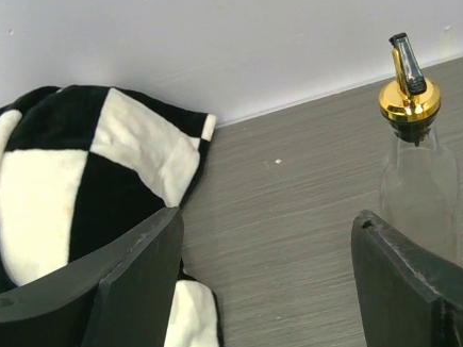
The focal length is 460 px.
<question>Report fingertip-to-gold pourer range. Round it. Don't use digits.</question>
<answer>six inches</answer>
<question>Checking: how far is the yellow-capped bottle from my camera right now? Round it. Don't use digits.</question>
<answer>twelve inches</answer>
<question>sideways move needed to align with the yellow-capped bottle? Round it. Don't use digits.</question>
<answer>right four inches</answer>
